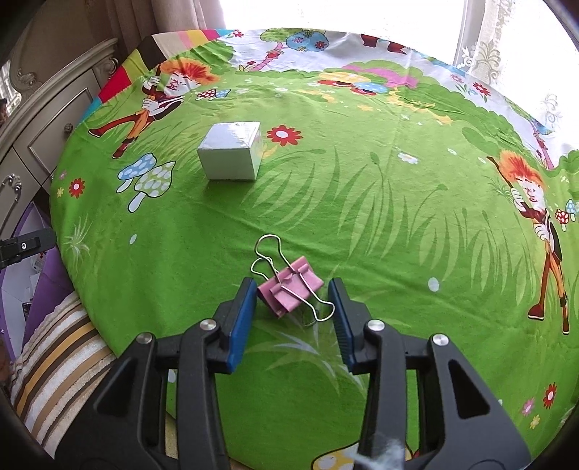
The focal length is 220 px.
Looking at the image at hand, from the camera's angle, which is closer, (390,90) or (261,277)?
(261,277)

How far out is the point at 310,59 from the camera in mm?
359

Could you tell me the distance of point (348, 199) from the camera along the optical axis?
0.535 ft

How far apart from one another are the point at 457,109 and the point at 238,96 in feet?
1.14

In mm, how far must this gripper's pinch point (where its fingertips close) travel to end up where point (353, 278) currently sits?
36

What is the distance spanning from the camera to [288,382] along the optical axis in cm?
9.8

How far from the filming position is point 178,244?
0.485 feet

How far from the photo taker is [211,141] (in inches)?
6.24

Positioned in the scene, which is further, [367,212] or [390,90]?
[390,90]

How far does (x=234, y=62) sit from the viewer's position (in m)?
0.37

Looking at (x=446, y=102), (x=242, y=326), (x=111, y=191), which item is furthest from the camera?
(x=446, y=102)

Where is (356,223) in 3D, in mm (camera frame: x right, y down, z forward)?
(45, -1, 151)

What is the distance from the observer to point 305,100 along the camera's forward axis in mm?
255

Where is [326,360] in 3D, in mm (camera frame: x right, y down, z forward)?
(19, 75, 104)

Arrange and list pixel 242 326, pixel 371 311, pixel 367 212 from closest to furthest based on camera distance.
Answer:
pixel 242 326
pixel 371 311
pixel 367 212

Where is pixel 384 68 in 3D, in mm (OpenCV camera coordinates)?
(172, -294, 318)

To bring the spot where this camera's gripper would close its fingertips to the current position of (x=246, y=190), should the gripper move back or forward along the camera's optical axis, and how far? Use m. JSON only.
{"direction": "forward", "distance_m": 0.044}

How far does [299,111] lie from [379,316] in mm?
229

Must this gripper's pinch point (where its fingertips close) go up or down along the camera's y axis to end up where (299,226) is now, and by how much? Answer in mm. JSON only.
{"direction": "up", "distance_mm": 35}

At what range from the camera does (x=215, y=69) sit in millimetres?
353

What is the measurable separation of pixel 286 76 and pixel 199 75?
0.17 meters

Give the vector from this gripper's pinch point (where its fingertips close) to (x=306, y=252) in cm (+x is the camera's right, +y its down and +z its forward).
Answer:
(0.7, -1.8, 1.2)

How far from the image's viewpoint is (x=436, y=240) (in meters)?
0.14

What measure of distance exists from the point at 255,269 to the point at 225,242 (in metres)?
0.03

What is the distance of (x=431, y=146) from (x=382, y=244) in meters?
0.15

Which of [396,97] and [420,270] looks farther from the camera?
[396,97]

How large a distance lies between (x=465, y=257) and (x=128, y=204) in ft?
0.97
